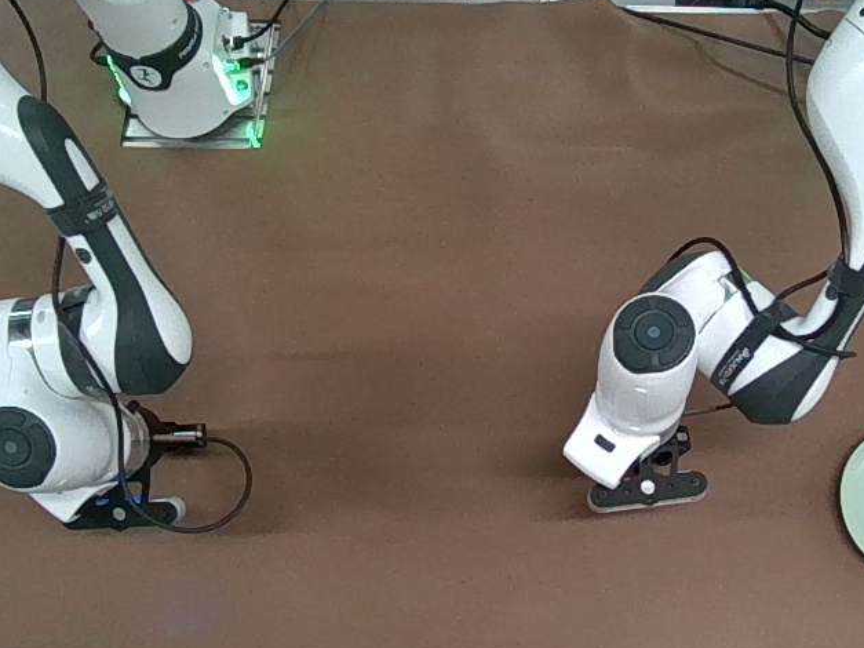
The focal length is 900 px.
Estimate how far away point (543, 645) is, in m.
1.035
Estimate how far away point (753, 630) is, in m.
1.041
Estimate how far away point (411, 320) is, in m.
1.170
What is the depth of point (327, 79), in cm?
129.2
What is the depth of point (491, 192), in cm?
122.3
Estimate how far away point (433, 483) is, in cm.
110.1
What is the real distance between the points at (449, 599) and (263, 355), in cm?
40.4
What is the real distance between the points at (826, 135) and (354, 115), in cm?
78.7
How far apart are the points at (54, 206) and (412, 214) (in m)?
0.567
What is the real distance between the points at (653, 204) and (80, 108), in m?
0.820
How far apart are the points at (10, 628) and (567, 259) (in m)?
0.811
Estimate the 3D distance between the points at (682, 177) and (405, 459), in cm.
54.6
